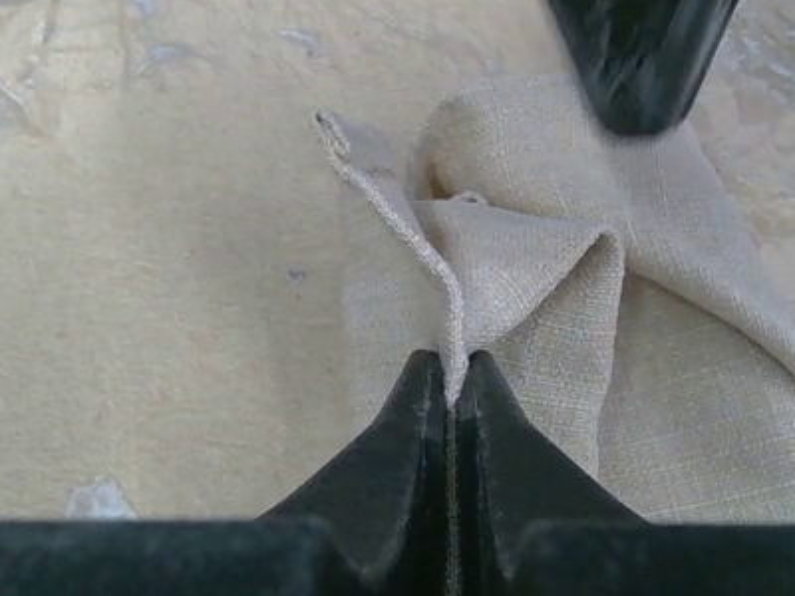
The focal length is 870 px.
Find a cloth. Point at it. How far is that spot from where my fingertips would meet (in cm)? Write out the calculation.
Where the fingertips would meet: at (451, 366), depth ≈ 15.0 cm
Cloth: at (553, 245), depth ≈ 15.7 cm
Ahead = object depth - fingertip depth = 15.7 - 15.0 = 0.7 cm
Right of the fingertips ≈ 1.8 cm
Down from the fingertips ≈ -2.1 cm
Straight-line distance = sqrt(ahead^2 + right^2 + down^2) = sqrt(0.7^2 + 1.8^2 + (-2.1)^2) = 2.9 cm
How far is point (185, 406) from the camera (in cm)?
18.2
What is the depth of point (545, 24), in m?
0.244
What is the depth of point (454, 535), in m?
0.082
